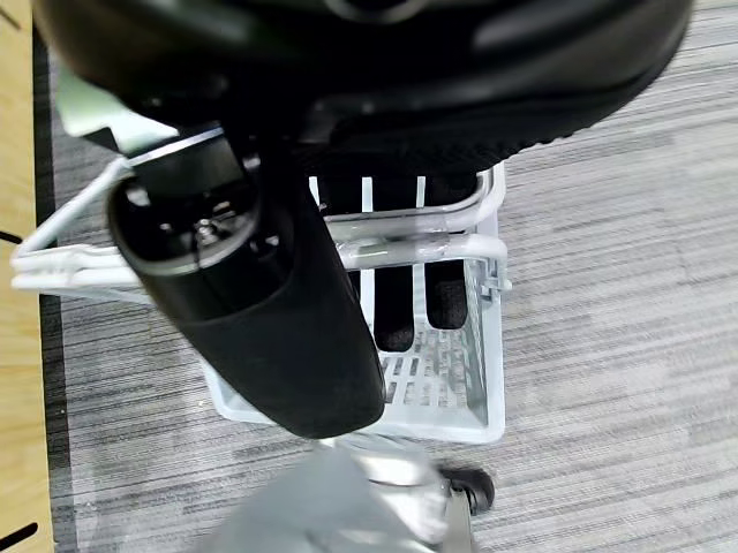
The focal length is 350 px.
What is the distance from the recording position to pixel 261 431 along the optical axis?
605mm

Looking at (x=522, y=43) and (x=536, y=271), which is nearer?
(x=522, y=43)

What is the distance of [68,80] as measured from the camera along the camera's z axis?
0.044 meters

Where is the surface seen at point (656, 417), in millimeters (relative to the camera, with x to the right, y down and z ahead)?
(479, 218, 569)

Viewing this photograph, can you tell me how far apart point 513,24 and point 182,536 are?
78.1 centimetres

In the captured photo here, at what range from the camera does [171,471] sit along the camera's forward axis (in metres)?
0.601

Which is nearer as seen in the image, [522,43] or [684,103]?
[522,43]

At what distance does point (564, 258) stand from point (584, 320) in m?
0.114

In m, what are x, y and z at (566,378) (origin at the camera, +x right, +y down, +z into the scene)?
(0.339, 0.157, 0.589)

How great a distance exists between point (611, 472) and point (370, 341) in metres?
0.691

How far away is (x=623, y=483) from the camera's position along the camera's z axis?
0.557 metres

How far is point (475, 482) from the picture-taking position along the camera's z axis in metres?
0.559

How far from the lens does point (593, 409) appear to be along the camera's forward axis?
57.8 centimetres

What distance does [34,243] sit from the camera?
222 mm

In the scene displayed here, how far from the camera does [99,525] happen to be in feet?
1.939

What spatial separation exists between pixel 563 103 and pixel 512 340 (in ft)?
1.994

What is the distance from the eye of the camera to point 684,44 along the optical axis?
2.235 feet

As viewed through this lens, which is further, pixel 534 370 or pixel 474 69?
pixel 534 370

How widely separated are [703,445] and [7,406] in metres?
1.078

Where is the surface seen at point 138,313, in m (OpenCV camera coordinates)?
(-0.425, 0.051, 0.646)

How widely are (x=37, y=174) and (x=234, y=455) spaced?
26.36 inches
